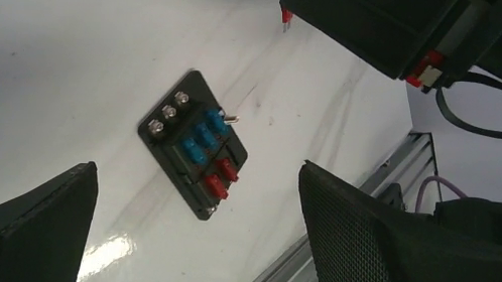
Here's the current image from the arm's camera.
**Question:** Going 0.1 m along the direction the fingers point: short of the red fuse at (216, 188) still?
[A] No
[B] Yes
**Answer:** [A]

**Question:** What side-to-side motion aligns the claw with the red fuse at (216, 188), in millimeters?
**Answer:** 18 mm to the right

